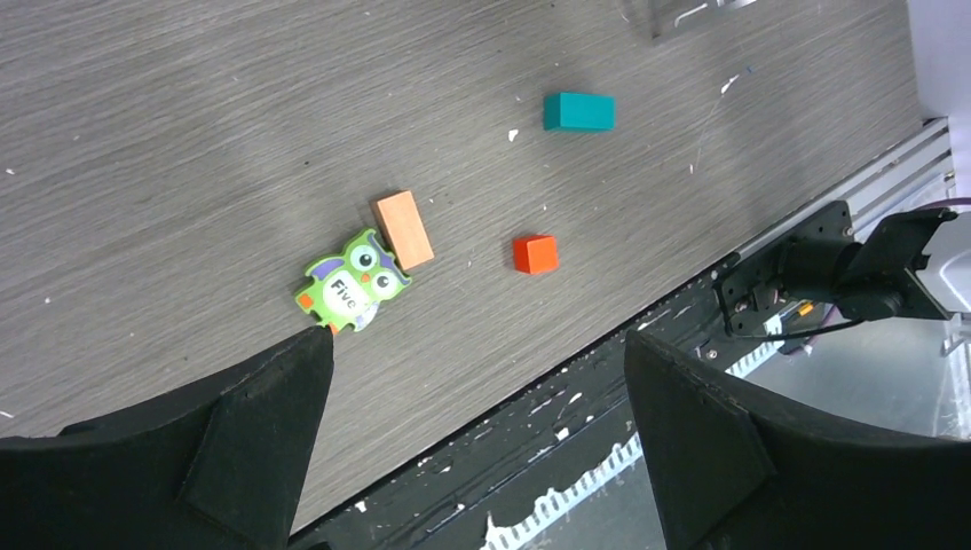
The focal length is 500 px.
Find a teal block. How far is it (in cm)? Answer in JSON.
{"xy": [578, 111], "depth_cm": 37.4}
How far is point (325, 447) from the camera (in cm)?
35.8
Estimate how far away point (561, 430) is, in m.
0.436
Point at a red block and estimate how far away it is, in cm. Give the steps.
Position in the image: (534, 253)
Endpoints: (513, 254), (558, 254)
Apparent size = 558 - 513 = 45 px
Actual size ~ 3.4 cm
Depth = focal length * actual size / apparent size = 500 * 3.4 / 45 = 37.8 cm
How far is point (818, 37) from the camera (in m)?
0.498
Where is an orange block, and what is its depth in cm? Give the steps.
Position in the image: (404, 229)
Endpoints: (390, 195), (416, 267)
Apparent size = sqrt((416 - 390)**2 + (267 - 195)**2) = 77 px
Actual size ~ 5.1 cm
Depth = focal length * actual size / apparent size = 500 * 5.1 / 77 = 33.1 cm
